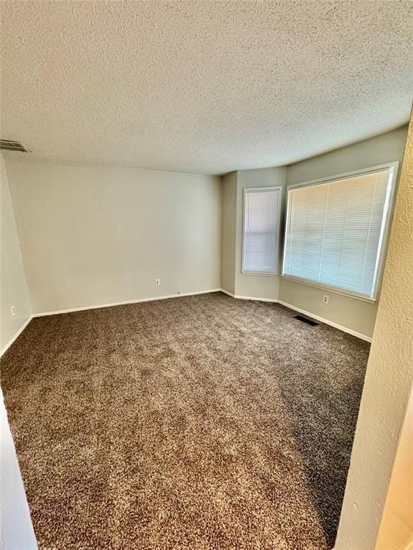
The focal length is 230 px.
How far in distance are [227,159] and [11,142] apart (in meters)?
2.64

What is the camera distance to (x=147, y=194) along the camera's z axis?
3.95 meters

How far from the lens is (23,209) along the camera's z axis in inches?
128

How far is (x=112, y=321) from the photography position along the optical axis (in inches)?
131

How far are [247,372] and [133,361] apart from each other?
3.84ft

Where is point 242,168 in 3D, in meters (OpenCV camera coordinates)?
(0.62, -1.82, 3.88)

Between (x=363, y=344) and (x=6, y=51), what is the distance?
387cm

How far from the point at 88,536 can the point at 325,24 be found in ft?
8.72

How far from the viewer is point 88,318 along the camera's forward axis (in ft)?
11.3

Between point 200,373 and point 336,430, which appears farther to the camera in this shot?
point 200,373

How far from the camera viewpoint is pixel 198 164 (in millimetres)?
3562

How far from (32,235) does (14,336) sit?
1450mm

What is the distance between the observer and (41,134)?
239cm

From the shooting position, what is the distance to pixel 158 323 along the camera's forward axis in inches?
128

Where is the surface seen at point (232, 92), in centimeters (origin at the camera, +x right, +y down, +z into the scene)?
(19, -136, 169)

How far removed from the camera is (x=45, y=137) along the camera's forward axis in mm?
2465

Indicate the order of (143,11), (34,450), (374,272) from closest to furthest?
(143,11) < (34,450) < (374,272)

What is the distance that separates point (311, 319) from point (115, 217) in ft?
11.5

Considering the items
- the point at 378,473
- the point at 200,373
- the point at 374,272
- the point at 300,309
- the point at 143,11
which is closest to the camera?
the point at 378,473

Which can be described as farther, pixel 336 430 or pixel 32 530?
pixel 336 430

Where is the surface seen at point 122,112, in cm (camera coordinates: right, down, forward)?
(-72, -141, 196)

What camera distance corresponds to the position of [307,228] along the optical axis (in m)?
3.44

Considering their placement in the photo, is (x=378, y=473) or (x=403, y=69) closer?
(x=378, y=473)
